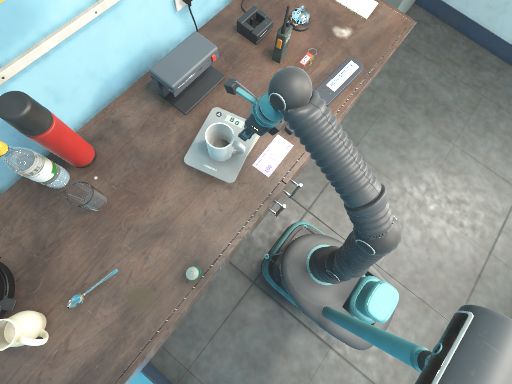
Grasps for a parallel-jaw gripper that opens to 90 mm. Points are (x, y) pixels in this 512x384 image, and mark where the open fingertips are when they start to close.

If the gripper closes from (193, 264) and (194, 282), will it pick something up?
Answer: Yes

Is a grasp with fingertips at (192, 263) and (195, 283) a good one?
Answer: Yes

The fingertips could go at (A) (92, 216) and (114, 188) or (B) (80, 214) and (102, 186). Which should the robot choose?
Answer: B

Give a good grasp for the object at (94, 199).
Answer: [[83, 214], [103, 187]]

